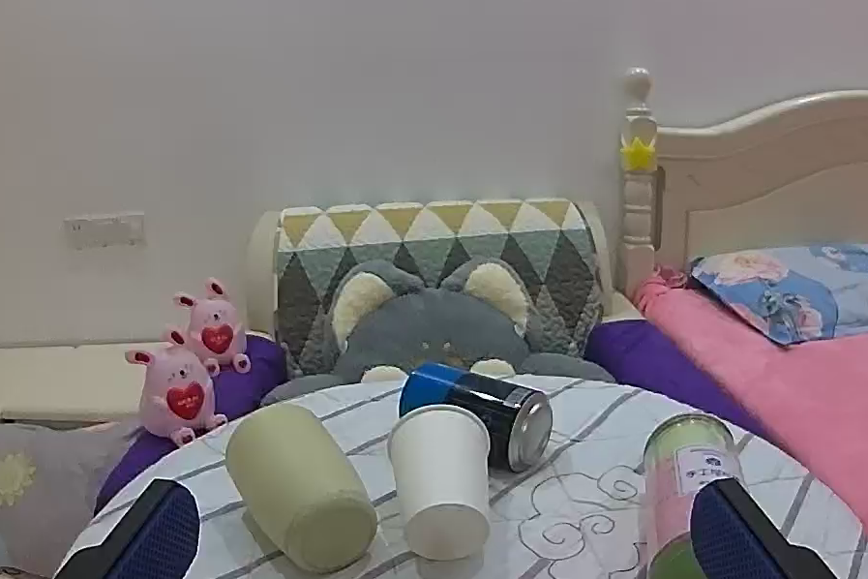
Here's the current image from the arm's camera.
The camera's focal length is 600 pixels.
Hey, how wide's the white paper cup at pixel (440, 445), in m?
0.06
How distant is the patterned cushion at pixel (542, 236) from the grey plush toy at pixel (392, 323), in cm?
37
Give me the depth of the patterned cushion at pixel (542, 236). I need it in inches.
47
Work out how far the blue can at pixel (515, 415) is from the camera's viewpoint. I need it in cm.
42
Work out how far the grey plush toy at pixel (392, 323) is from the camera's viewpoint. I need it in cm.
105
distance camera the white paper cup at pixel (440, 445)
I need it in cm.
38
